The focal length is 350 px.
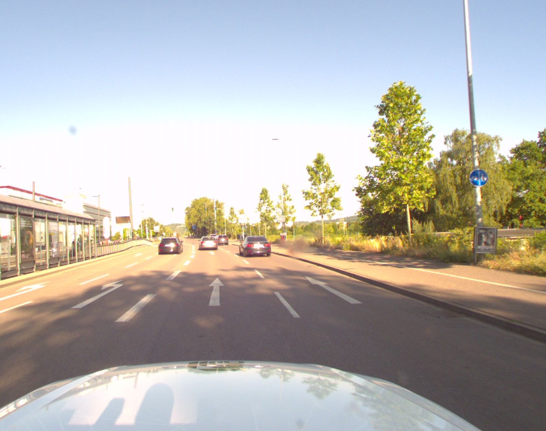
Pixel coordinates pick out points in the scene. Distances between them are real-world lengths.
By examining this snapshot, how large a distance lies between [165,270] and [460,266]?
35.4 ft

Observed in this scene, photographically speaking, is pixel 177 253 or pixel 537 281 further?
pixel 177 253

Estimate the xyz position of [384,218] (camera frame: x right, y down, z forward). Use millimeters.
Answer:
(19049, 643, 67102)

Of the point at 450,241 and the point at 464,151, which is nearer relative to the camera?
the point at 450,241

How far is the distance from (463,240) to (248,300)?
33.1 ft

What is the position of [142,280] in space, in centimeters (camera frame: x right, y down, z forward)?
(-459, 225, 1144)

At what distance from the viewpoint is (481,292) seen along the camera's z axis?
815 centimetres

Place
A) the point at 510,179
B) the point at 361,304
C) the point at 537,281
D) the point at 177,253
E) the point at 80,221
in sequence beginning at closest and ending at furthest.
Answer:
1. the point at 361,304
2. the point at 537,281
3. the point at 80,221
4. the point at 177,253
5. the point at 510,179

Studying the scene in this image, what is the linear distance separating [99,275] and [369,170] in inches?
587

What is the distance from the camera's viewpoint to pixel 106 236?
88.4 feet

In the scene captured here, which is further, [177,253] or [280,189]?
[280,189]

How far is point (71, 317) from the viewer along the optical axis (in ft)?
20.1

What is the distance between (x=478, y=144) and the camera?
5185 cm

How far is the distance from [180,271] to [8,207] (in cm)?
703

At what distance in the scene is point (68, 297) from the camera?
27.1 ft

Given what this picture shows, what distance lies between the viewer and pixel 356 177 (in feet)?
66.8

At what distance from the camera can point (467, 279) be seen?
9.89 metres

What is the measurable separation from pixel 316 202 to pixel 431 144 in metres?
14.4

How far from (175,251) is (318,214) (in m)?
13.0

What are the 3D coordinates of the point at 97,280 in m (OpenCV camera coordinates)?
(-6.29, 2.31, 11.48)

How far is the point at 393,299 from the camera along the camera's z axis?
27.0 ft

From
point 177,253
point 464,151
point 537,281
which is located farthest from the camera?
point 464,151

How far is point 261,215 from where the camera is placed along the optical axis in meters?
56.8
